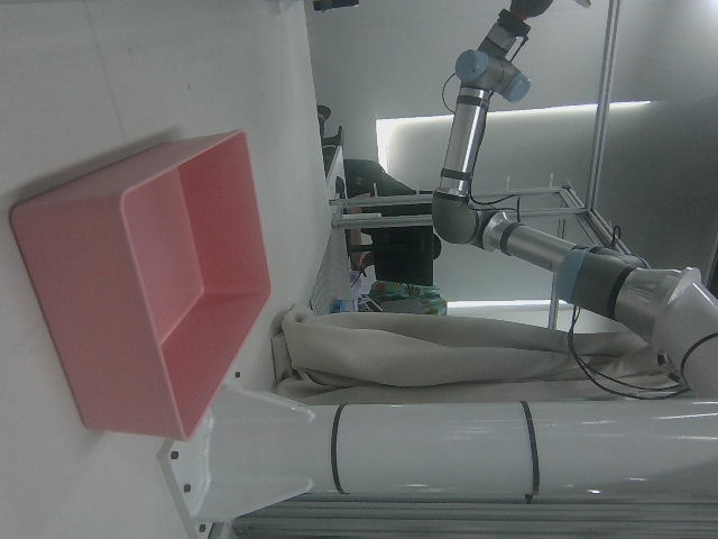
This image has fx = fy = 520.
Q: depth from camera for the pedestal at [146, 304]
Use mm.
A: 418 mm
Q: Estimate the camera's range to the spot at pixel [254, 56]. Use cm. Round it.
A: 105 cm
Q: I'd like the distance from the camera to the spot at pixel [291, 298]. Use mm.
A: 1283 mm
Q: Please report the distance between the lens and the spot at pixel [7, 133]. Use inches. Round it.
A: 16 in
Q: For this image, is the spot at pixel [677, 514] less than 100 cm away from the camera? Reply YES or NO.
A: YES
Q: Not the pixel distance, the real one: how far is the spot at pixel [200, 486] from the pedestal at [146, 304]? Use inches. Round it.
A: 15 in
